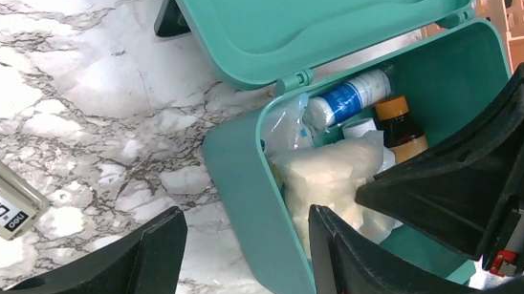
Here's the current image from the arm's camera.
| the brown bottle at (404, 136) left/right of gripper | Right |
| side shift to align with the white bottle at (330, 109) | 6 cm right |
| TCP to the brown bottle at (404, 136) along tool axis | 16 cm |
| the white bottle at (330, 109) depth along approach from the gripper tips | 16 cm |
